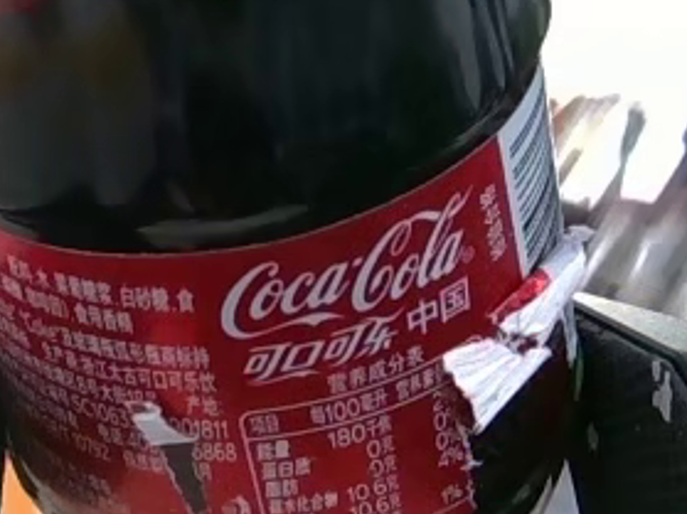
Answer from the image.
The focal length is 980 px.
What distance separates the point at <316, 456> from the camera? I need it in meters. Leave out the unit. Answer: 0.071
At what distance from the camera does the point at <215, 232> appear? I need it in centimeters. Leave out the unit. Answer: 6.3
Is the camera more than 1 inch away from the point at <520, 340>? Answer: yes
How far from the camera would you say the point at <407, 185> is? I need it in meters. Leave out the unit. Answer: 0.065
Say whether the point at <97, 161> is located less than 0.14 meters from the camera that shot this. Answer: yes
